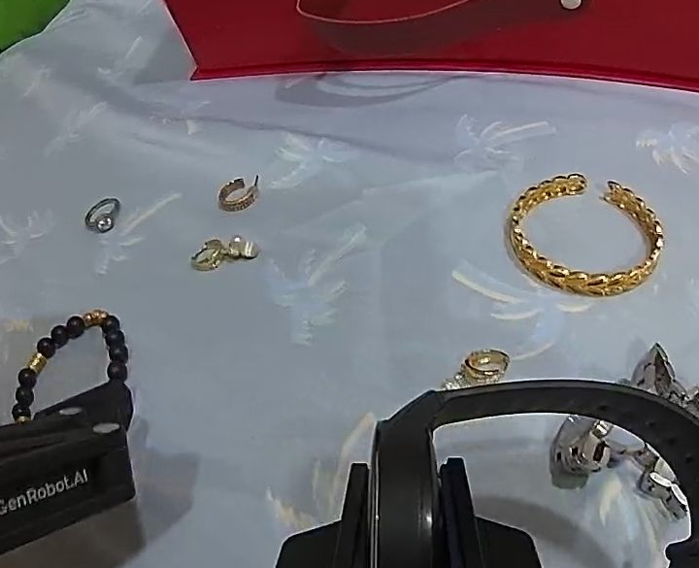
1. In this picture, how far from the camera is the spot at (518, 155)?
10.0 inches.
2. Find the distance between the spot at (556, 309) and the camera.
7.9 inches.
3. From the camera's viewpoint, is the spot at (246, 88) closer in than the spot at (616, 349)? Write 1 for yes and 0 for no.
0
